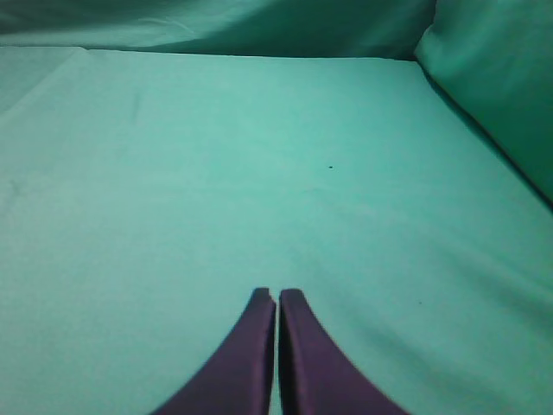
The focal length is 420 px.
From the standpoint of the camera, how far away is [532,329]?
0.918 ft

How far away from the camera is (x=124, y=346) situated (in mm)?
263

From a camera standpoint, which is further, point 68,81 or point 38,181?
point 68,81

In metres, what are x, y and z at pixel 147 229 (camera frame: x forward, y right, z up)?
(0.344, -0.106, -0.030)

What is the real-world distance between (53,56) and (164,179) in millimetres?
366

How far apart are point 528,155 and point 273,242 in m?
0.260

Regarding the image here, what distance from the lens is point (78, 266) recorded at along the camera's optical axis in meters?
0.311

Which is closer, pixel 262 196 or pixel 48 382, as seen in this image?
pixel 48 382

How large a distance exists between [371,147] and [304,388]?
1.319ft

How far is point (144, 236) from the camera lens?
0.337 m

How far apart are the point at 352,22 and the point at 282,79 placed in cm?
15.4

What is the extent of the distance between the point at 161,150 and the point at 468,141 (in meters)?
0.328

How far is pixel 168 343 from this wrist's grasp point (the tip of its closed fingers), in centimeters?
17.4

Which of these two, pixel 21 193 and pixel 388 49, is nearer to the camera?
pixel 21 193

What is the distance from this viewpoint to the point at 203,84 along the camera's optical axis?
0.565 metres

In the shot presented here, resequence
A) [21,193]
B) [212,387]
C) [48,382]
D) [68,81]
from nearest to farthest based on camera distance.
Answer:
[212,387] < [48,382] < [21,193] < [68,81]

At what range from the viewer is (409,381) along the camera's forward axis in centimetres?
25.2

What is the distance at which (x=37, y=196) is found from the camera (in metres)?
0.368

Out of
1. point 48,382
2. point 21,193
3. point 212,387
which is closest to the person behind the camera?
point 212,387

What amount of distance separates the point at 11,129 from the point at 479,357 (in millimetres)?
483

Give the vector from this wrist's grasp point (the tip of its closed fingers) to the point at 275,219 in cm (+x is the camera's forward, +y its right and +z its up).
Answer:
(23.7, -0.2, 0.2)

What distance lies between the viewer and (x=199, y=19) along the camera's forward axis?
2.094 feet

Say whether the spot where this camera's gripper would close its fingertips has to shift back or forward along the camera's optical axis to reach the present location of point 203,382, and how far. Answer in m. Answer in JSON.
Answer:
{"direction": "back", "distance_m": 0.050}

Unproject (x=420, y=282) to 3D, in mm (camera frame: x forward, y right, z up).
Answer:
(309, 103, -66)

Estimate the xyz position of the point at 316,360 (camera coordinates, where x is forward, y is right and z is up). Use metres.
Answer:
(0.077, 0.007, -0.030)

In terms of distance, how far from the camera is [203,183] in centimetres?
39.4

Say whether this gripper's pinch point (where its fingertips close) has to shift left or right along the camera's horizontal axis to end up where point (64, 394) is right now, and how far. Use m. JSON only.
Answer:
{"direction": "left", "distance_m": 0.119}
